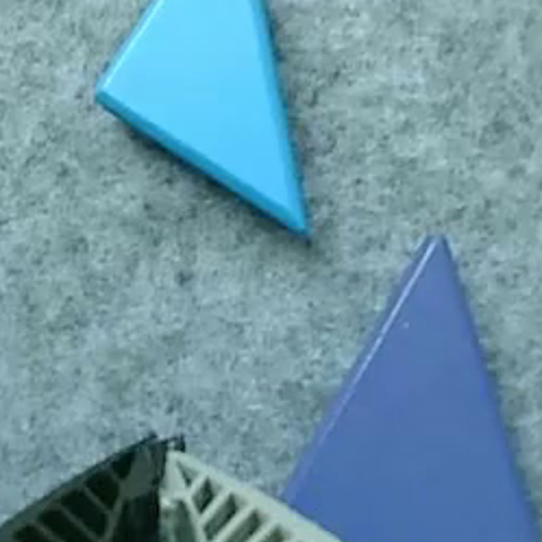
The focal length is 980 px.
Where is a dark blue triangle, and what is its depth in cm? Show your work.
Pixel: (416, 442)
Opposite edges: (287, 484), (501, 416)
Span in pixels = √((501 - 287)² + (484 - 416)²) = 225 px
Real span ≈ 2.7 cm
Depth = focal length × real span / span in pixels = 980 × 2.7 / 225 = 11.8 cm
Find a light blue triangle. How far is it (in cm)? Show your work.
Pixel: (207, 62)
Opposite edges: (96, 94), (275, 59)
Span in pixels = √((275 - 96)² + (94 - 59)²) = 182 px
Real span ≈ 2.4 cm
Depth = focal length × real span / span in pixels = 980 × 2.4 / 182 = 12.9 cm
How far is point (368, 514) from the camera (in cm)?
12.0
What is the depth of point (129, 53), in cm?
13.1
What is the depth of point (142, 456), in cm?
12.2
